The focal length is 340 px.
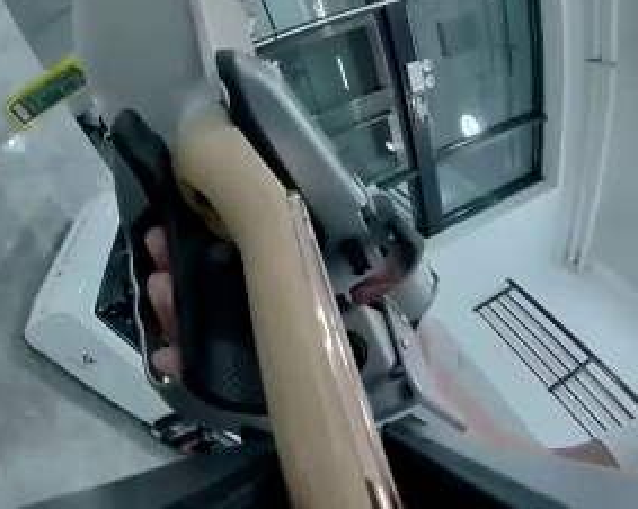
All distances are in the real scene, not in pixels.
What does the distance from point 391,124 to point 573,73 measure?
7.182 feet

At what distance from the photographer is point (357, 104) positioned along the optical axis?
9.732 ft

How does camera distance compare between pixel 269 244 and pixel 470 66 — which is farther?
pixel 470 66

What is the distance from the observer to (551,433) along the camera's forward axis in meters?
2.755

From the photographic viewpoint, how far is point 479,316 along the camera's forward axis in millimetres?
4047

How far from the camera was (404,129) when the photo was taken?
3174mm

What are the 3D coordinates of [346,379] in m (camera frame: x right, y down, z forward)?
(0.007, 0.033, 0.084)

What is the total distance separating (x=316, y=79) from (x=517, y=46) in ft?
7.690

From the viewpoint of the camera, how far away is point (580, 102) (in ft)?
10.131

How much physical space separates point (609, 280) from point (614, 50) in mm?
2892

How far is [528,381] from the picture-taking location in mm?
3224

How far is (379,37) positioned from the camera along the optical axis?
2691mm

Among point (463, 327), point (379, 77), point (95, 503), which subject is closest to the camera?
point (95, 503)

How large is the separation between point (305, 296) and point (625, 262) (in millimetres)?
5003

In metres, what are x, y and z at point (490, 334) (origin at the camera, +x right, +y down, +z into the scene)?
(2.103, 0.983, 3.805)

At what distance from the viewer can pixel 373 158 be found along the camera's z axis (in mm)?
3266

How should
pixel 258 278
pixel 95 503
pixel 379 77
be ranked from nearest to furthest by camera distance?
pixel 95 503 → pixel 258 278 → pixel 379 77

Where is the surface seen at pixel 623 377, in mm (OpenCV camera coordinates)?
(3308, 1328, 2756)

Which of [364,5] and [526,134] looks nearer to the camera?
[364,5]

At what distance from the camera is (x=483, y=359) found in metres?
3.619

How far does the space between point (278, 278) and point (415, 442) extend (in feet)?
0.205

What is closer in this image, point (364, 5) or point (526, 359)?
point (364, 5)

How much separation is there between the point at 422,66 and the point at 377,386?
3410 mm
